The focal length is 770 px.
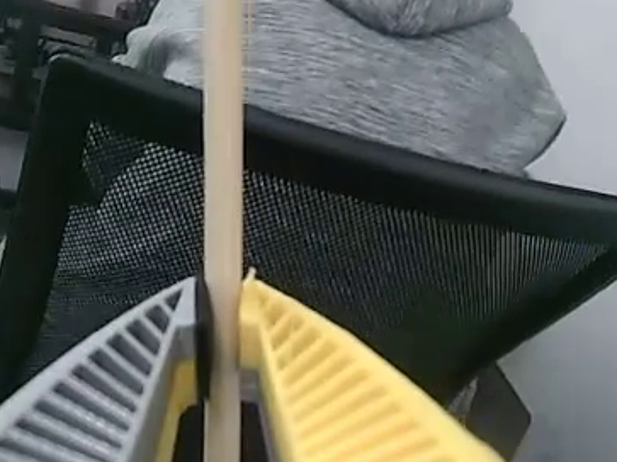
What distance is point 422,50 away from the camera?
705 mm

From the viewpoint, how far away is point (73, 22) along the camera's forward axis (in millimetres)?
1095

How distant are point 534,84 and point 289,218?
403 mm

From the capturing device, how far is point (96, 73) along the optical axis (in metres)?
0.394

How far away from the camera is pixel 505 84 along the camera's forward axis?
2.447ft

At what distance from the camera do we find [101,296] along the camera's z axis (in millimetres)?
538

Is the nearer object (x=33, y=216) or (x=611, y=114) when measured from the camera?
(x=33, y=216)

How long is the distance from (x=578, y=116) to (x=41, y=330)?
3.274ft

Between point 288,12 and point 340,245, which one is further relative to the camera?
point 288,12

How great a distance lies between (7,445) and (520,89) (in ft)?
2.401

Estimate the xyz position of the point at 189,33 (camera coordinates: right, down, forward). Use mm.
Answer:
(-110, -184, 701)

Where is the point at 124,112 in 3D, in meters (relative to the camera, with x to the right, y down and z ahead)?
(-0.100, -0.064, 0.413)

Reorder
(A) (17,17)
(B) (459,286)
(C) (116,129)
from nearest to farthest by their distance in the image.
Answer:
(C) (116,129), (B) (459,286), (A) (17,17)

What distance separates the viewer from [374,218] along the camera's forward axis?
49.6 centimetres

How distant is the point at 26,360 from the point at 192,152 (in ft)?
0.801

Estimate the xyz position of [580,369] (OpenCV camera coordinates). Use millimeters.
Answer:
(398, 201, 1194)

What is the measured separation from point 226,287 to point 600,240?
1.469ft

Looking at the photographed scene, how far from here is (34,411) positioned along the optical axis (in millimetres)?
93

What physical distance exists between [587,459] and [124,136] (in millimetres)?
956

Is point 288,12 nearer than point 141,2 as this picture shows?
Yes

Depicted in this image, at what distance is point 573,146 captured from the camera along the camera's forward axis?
4.222 feet

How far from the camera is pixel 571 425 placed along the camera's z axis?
1.198 metres

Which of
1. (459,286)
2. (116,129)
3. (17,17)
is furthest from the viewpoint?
(17,17)
